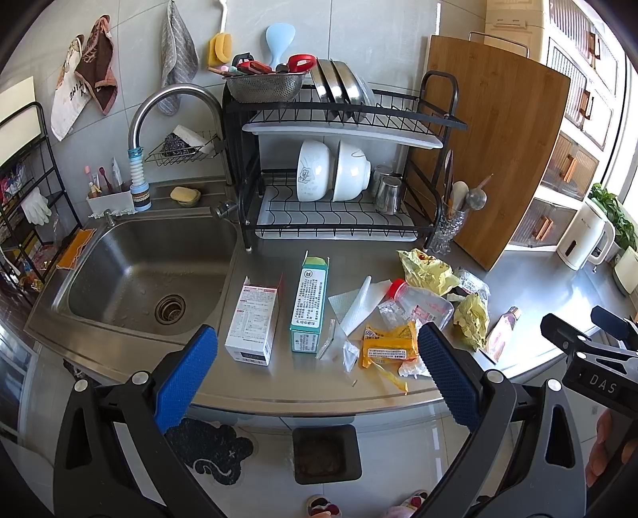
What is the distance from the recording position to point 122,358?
317 millimetres

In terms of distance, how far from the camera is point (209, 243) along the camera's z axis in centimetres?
70.4

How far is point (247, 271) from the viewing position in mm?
484

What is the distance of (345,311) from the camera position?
0.428m

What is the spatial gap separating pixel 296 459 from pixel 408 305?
60.8 cm

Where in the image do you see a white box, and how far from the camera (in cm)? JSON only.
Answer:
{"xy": [252, 325], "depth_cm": 33.6}

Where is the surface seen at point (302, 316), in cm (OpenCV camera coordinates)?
(-2.3, 8.2, 32.8)

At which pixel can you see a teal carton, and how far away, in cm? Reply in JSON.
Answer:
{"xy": [309, 305], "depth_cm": 34.1}

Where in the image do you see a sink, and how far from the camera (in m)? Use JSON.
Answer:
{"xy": [147, 274], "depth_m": 0.733}

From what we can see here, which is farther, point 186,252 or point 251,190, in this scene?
point 186,252

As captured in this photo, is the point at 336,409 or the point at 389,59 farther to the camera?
the point at 389,59

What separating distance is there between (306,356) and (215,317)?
18.0cm

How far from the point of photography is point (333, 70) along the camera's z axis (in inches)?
12.76

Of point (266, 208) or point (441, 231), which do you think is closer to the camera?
point (441, 231)

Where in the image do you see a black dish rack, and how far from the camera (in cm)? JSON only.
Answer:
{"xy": [336, 228], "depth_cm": 47.7}

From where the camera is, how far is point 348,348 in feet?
1.109

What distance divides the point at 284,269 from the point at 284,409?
274 mm

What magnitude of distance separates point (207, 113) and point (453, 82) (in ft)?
1.938

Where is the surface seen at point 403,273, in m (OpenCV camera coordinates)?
(0.177, 0.036, 0.497)

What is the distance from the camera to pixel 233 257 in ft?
1.688

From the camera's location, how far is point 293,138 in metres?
0.594
